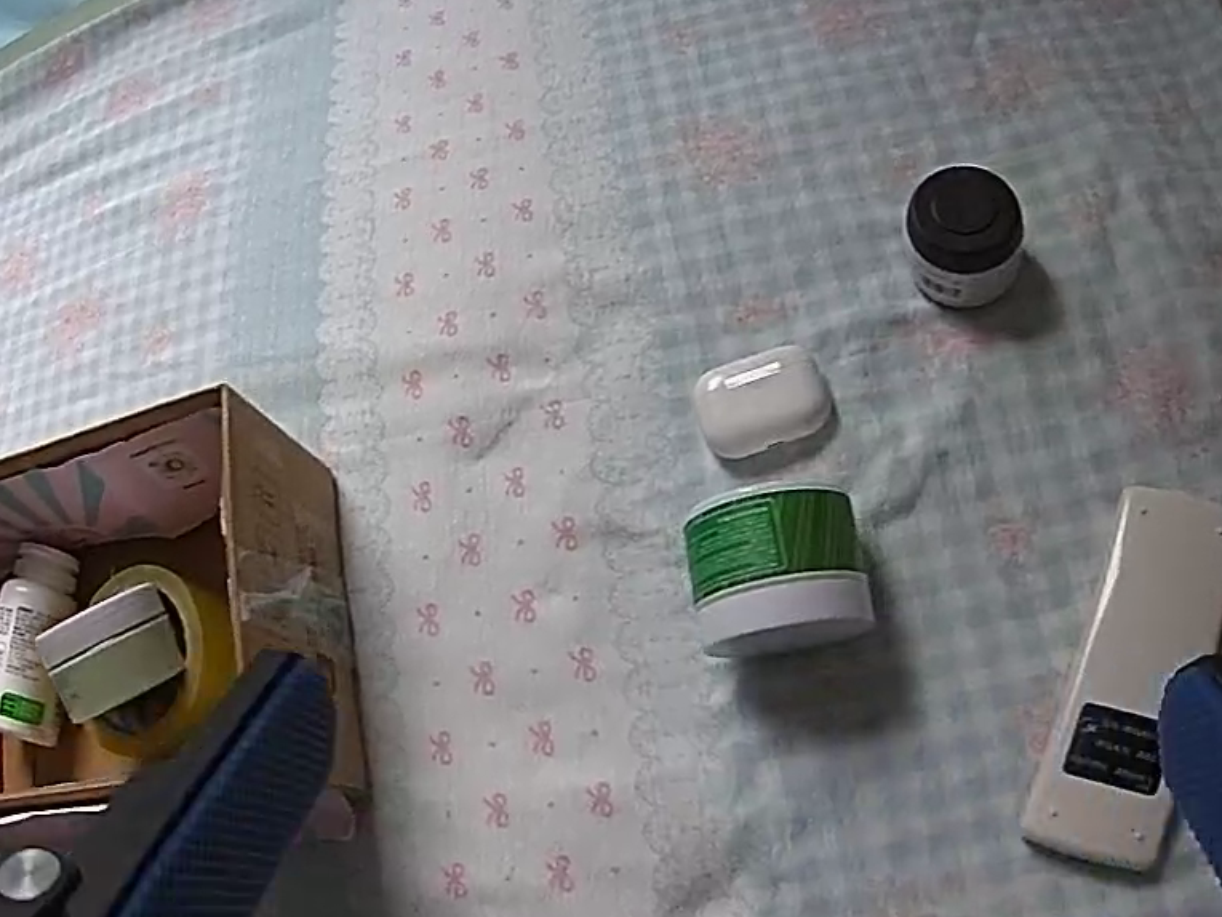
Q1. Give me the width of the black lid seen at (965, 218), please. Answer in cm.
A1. 5.2

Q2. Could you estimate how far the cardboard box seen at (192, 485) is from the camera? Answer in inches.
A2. 16.9

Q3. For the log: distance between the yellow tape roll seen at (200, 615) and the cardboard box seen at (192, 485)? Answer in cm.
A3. 6.6

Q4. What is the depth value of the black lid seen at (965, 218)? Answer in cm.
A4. 43.6

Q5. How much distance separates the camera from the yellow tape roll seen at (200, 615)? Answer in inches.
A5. 15.8

